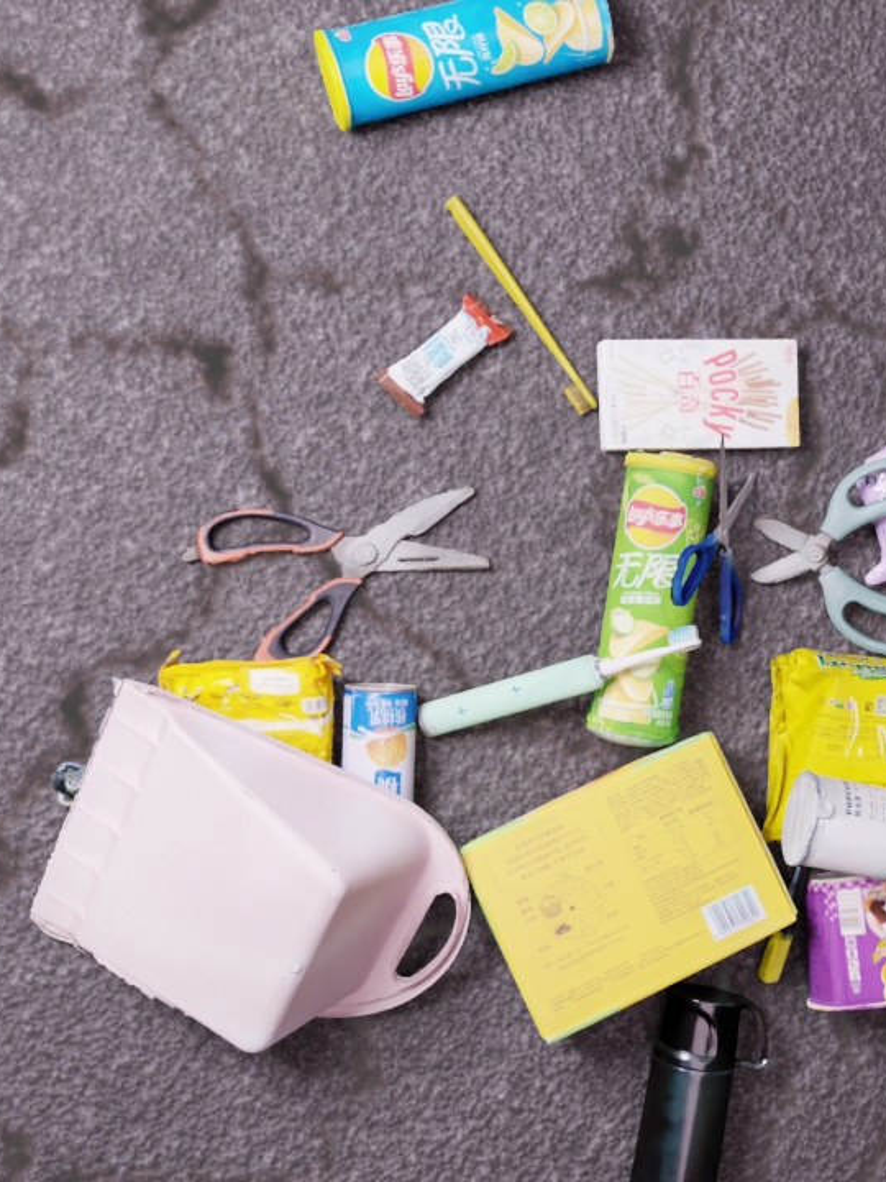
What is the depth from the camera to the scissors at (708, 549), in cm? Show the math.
Edge pixels: (747, 480), (731, 644)
Physical size parallel to the image plane ≈ 12.5 cm
Apparent size = sqrt((747 - 731)^2 + (644 - 480)^2) = 165 px
Focal length ≈ 1510 px
Depth = focal length * physical size / apparent size = 1510 * 12.5 / 165 = 114.4 cm
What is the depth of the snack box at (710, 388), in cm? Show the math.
Edge pixels: (597, 395), (798, 393)
Physical size parallel to the image plane ≈ 15.6 cm
Apparent size = sqrt((798 - 597)^2 + (395 - 393)^2) = 201 px
Depth = focal length * physical size / apparent size = 1510 * 15.6 / 201 = 117.2 cm
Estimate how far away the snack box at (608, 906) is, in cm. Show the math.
Edge pixels: (499, 949), (757, 823)
Physical size parallel to the image plane ≈ 21.5 cm
Apparent size = sqrt((757 - 499)^2 + (949 - 823)^2) = 287 px
Depth = focal length * physical size / apparent size = 1510 * 21.5 / 287 = 113.1 cm
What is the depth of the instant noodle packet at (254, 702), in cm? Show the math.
Edge pixels: (159, 669), (334, 747)
Physical size parallel to the image plane ≈ 13.9 cm
Apparent size = sqrt((334 - 159)^2 + (747 - 669)^2) = 192 px
Depth = focal length * physical size / apparent size = 1510 * 13.9 / 192 = 109.3 cm
